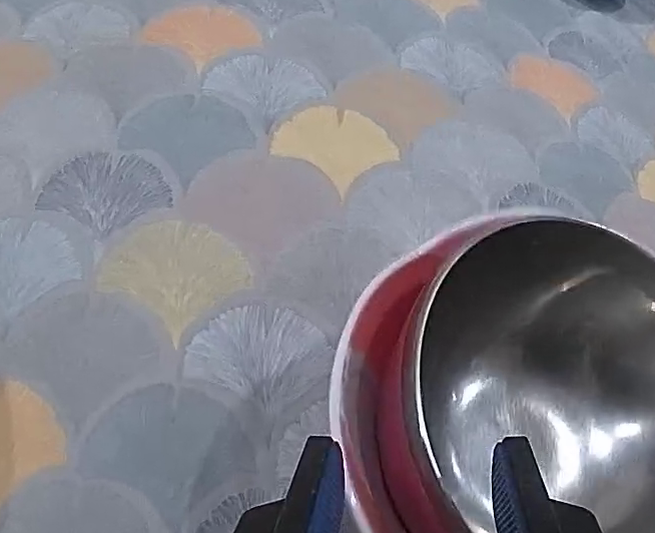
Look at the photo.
- how far away is the surface at x=169, y=463 from the camera in this shot
A rough figure will do.
- around 189 millimetres
- Let me know the depth of the surface at x=85, y=29. A rough figure will do.
- around 272 millimetres
- Report the depth value at the surface at x=534, y=86. A rough figure will do.
- around 314 millimetres
- For this image, determine the depth of the surface at x=48, y=283. A rough figure will do.
- around 210 millimetres
- I want to know how far the surface at x=293, y=7 is from the camera. A rough figure will do.
- around 306 millimetres
- In this picture, how far from the camera is the surface at x=285, y=117? A rough figure will do.
- around 267 millimetres
- How far away does the surface at x=301, y=163 sit from the point where this was shot? A rough figure will do.
- around 257 millimetres
